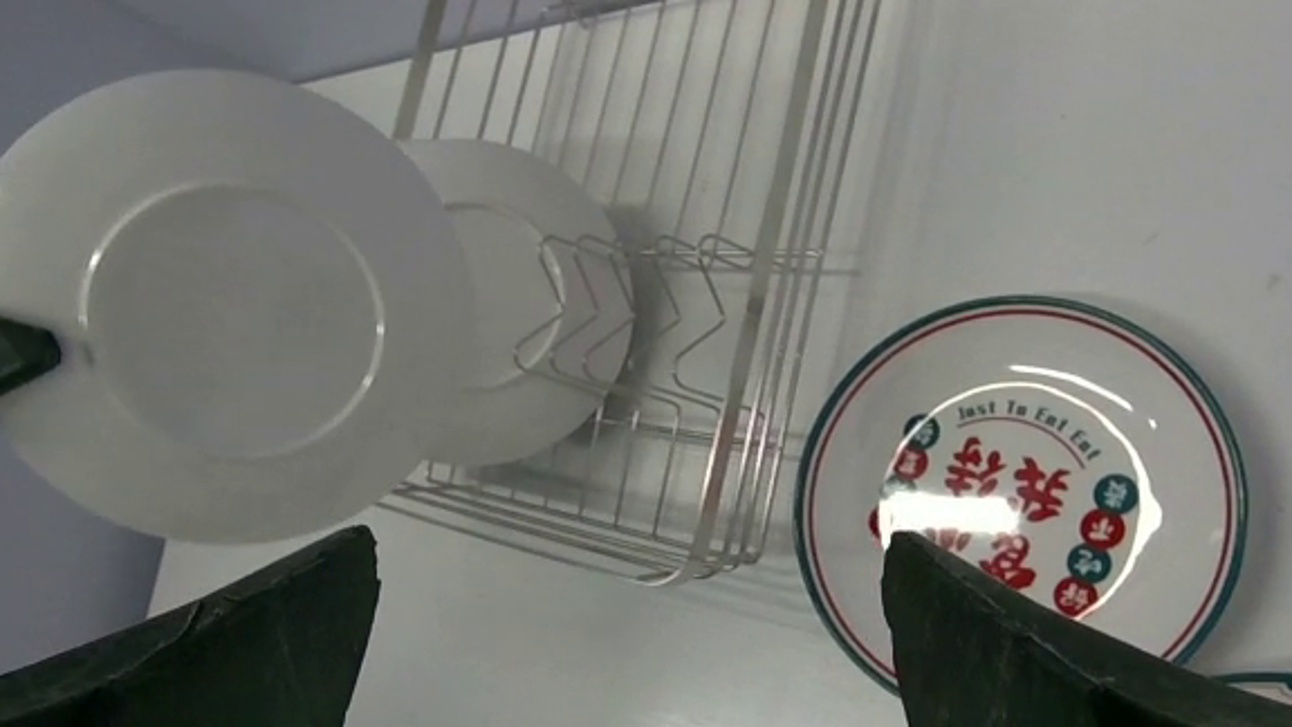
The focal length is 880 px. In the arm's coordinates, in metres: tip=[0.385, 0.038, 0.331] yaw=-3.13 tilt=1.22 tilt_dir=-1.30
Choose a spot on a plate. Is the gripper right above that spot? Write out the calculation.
Plate: pixel (1030, 431)
Where the gripper would land: (1051, 632)
Offset right in the image ≈ 0.001 m
Offset up in the image ≈ 0.094 m
Image right, in the arm's axes = (cos(yaw), sin(yaw)) = (cos(-3.13), sin(-3.13)) = (-1.000, -0.012)
Image up, in the arm's axes = (-sin(yaw), cos(yaw)) = (0.012, -1.000)
Move = offset right × image right + offset up × image up = 0.001 × (-1.000, -0.012) + 0.094 × (0.012, -1.000) = (0.000, -0.094) m
New position = tip + move = (0.385, 0.038) + (0.000, -0.094) = (0.385, -0.056) m
Length of the move = √(0.000² + (-0.094)²) = 0.094 m
Lined up (within 0.02 m)? 0.094 ≥ 0.02, so no
